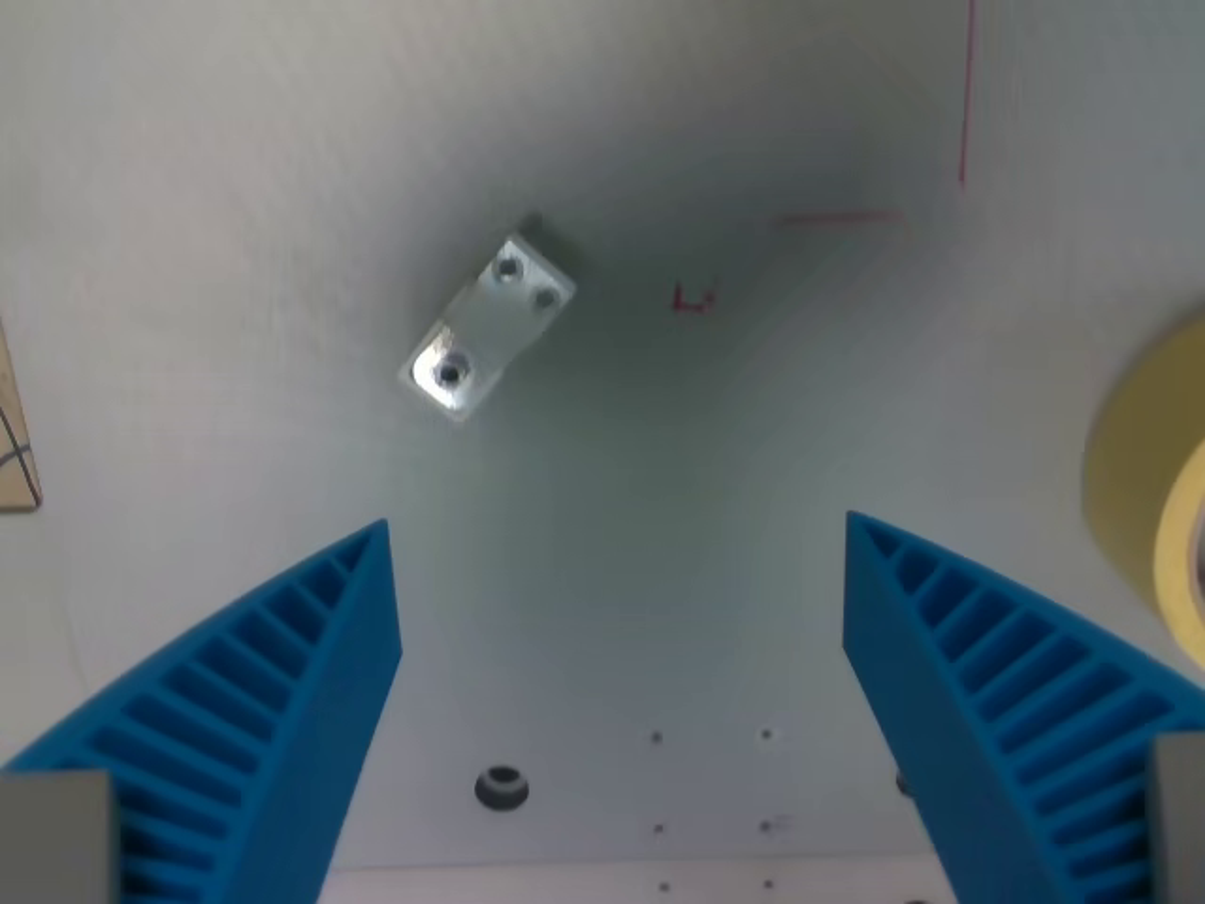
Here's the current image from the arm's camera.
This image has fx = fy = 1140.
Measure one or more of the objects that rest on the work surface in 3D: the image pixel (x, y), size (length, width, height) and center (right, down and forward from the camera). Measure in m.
silver metal bracket: [516, 298]; [0.051, 0.022, 0.028]; [-0.031, -0.035, 0.306] m

